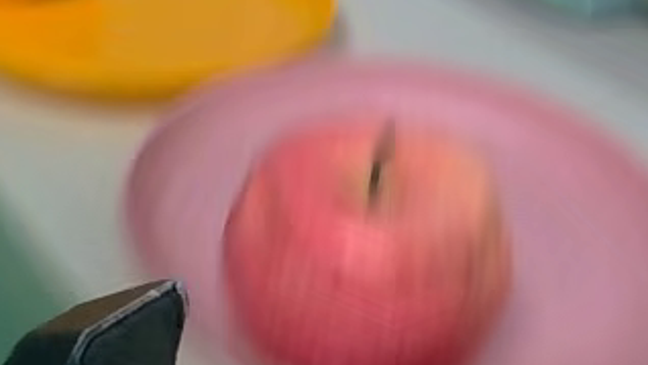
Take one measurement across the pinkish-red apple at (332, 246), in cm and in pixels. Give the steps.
Physical span ≈ 7.5 cm
Edge pixels: (229, 222), (509, 287)
Span in pixels = √((509 − 229)² + (287 − 222)²) = 287 px
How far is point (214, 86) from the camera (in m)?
0.31
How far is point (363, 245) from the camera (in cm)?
19.0
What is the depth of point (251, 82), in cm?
32.4
